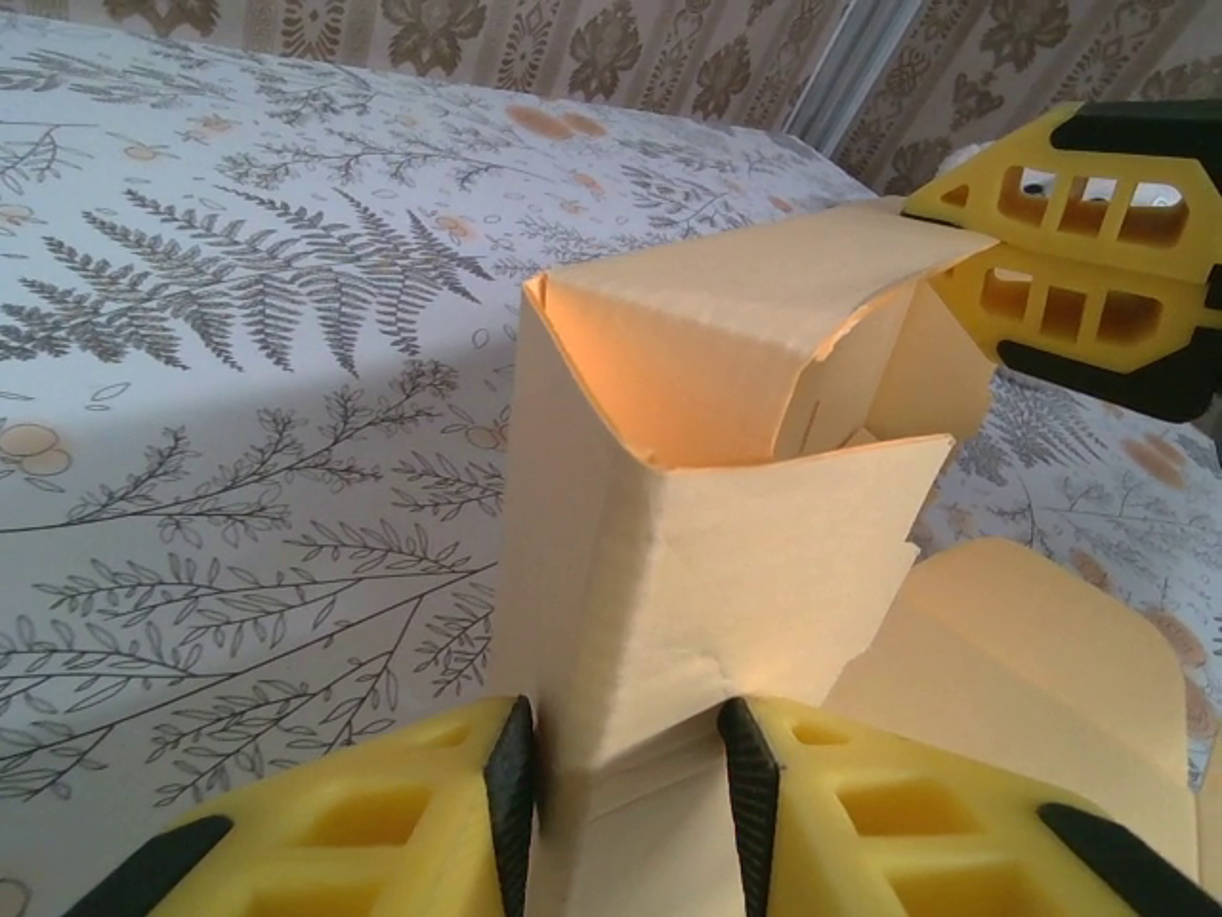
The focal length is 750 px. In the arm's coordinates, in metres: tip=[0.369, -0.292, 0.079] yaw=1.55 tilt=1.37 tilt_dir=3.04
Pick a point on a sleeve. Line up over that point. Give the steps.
Sleeve: at (707, 516)
Where the gripper would land: (631, 732)
Gap right in the image ≈ -0.008 m, after correcting for the viewing angle (in raw pixels, the point is right of the landing spot)
Gap up in the image ≈ -0.001 m
Image right, in the arm's axes = (cos(yaw), sin(yaw)) = (cos(1.55), sin(1.55)) = (0.021, 1.000)
Image up, in the arm's axes = (-sin(yaw), cos(yaw)) = (-1.000, 0.021)
Move = gap right × image right + gap up × image up = -0.008 × (0.021, 1.000) + (-0.001) × (-1.000, 0.021) = (0.001, -0.008) m
Goal = tip + move = (0.369, -0.292) + (0.001, -0.008) = (0.370, -0.300) m
Length of the move = √(0.001² + (-0.008)²) = 0.008 m
Lined up to begin with (within 0.02 m)? 0.008 < 0.02, so yes
